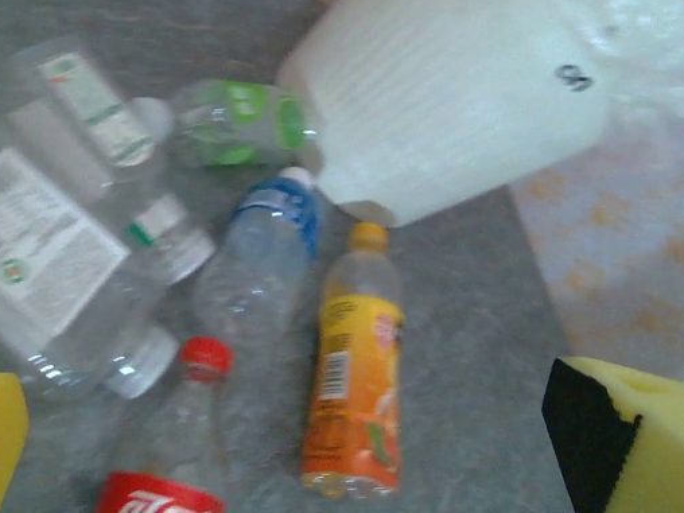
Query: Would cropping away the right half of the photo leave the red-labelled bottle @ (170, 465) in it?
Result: yes
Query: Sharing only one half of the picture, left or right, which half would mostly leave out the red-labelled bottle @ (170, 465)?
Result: right
